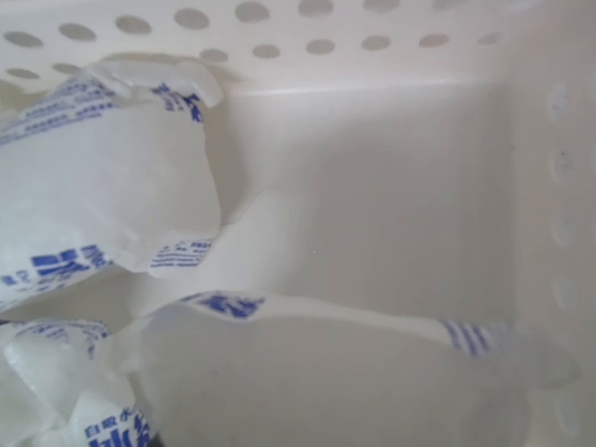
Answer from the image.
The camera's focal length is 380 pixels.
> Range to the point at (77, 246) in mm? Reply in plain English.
Its depth is about 89 mm.
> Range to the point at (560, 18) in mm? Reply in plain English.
Its depth is about 90 mm.
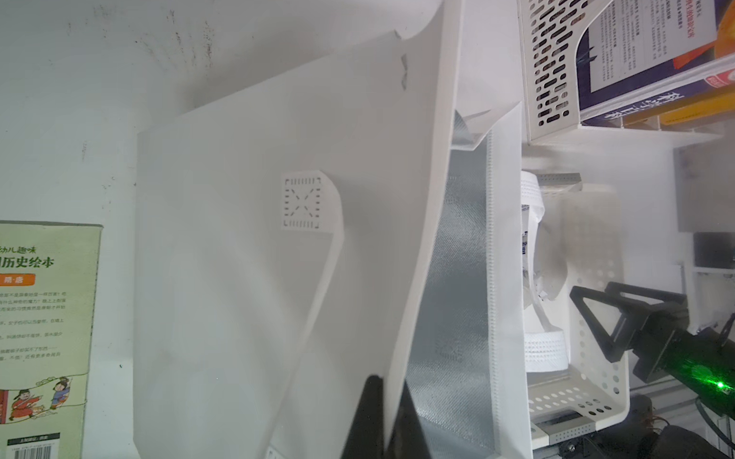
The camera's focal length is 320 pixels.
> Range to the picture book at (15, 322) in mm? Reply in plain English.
Its depth is about 320 mm.
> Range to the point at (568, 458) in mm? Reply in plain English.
Its depth is about 489 mm.
